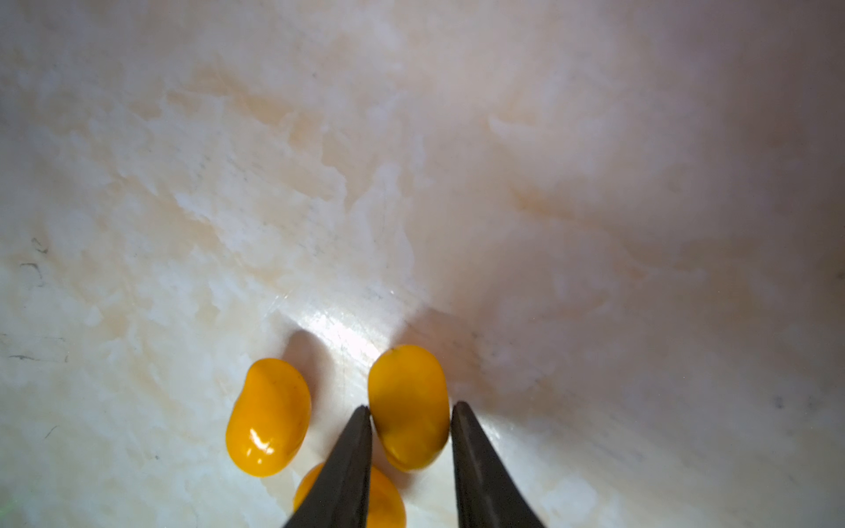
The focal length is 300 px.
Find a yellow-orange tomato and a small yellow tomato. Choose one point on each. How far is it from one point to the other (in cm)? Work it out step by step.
Yellow-orange tomato: at (271, 413), depth ≈ 9.9 cm
Small yellow tomato: at (385, 512), depth ≈ 9.8 cm
Gap across the image ≈ 4.9 cm
Depth gap = 9.9 - 9.8 = 0.1 cm
Total distance = √(gap across the image² + depth gap²) = √(4.9² + 0.1²) = 4.9 cm
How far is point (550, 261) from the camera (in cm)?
9.1
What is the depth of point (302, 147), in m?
0.103
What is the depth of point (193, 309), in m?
0.122
